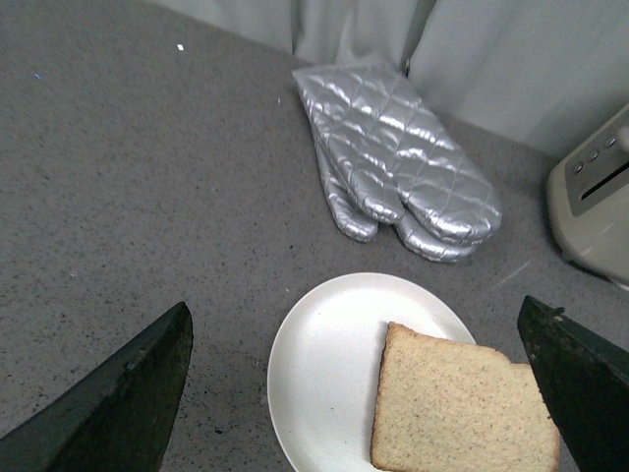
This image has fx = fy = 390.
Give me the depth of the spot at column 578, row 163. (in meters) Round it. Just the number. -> 0.44
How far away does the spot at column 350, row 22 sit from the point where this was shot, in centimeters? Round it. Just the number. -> 49
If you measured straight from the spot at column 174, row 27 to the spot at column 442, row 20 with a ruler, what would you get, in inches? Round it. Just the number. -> 13
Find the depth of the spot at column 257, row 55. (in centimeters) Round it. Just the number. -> 53
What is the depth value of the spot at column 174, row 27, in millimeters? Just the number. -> 518
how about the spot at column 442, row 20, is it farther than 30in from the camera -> No.
